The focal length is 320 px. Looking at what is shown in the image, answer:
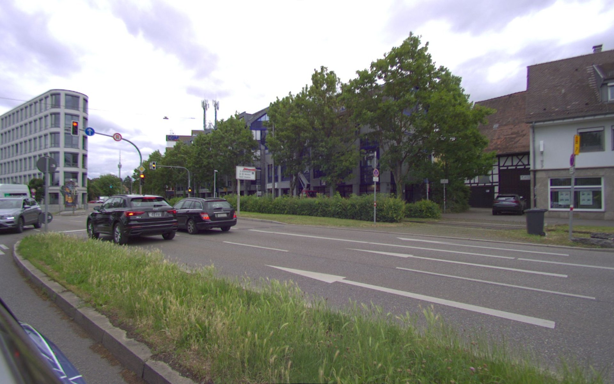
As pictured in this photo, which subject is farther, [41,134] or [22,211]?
[41,134]

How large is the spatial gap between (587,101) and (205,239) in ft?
81.2

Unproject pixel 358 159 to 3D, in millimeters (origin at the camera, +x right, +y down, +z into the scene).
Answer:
(5289, -2847, 29707)

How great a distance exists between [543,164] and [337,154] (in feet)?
52.8

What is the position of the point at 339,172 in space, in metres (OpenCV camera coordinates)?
(3.37, -1.62, 29.21)

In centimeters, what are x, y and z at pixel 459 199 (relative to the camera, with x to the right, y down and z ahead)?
(1378, 69, 2793)

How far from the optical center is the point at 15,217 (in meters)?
14.9

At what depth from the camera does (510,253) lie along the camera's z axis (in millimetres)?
8427

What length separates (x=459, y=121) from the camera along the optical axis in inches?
872

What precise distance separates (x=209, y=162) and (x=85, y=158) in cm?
2934

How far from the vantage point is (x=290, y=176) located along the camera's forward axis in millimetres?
37539

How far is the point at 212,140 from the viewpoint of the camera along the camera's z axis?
5696 centimetres

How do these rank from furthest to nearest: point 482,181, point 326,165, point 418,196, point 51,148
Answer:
point 51,148
point 482,181
point 418,196
point 326,165

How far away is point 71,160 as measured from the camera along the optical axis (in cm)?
5786

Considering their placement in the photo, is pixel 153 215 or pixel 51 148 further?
pixel 51 148

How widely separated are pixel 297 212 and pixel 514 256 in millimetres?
17883

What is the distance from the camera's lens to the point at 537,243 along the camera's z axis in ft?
32.4

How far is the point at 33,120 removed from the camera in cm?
6224

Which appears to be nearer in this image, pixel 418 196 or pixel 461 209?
pixel 461 209

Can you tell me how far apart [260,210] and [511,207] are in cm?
2019

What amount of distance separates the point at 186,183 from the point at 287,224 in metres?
57.1

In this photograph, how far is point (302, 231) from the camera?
14114mm

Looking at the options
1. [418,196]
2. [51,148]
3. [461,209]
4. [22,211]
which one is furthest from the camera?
[51,148]
